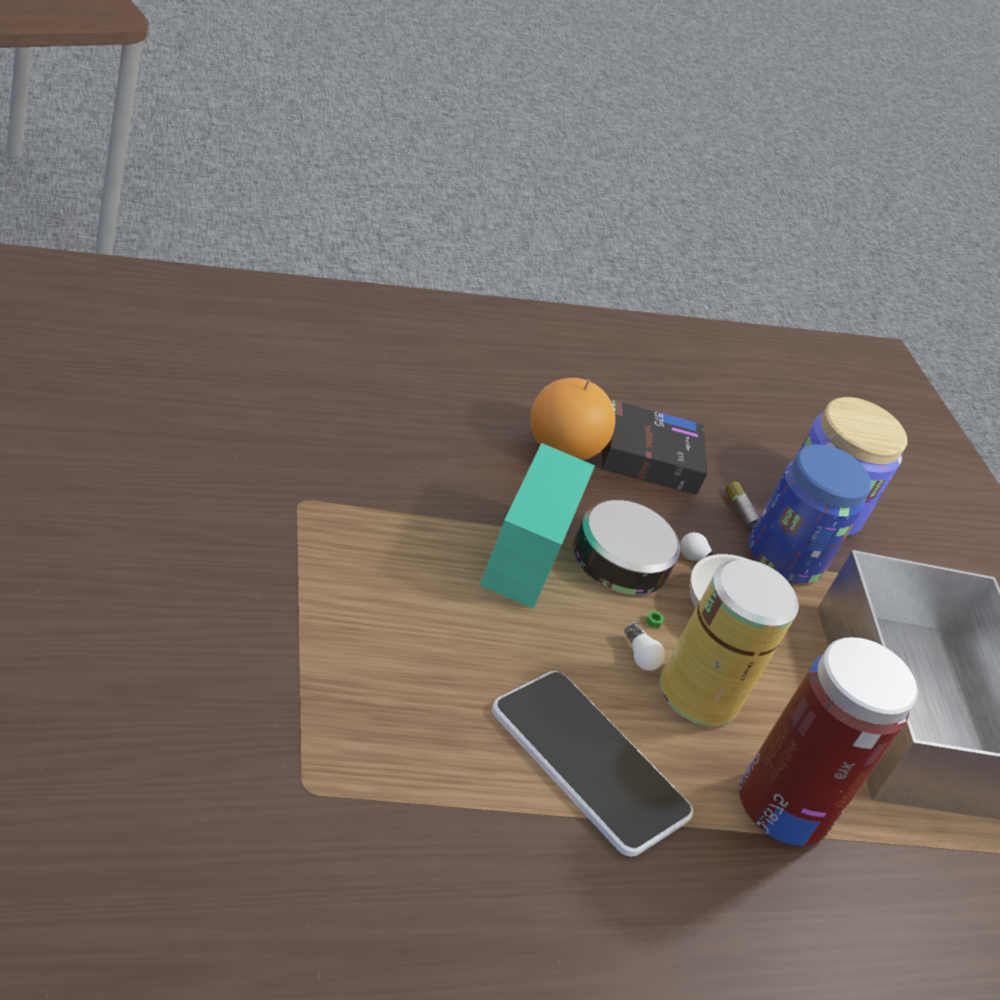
1. Along the viewing direction, how far away is the can at 626,547 in meters? Format: JSON
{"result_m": 1.22}
2. Along the viewing direction, how far away is the battery at 742,504 in meters? Format: JSON
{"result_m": 1.35}
3. Along the viewing direction, how far away is the bin at 945,670 in meters? Format: JSON
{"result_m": 1.27}
4. Along the viewing direction, how far away is the point at 614,428 in meters? Format: JSON
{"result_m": 1.36}
5. Along the viewing direction, how far away is the point at 890,664 in meters? Format: JSON
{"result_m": 1.02}
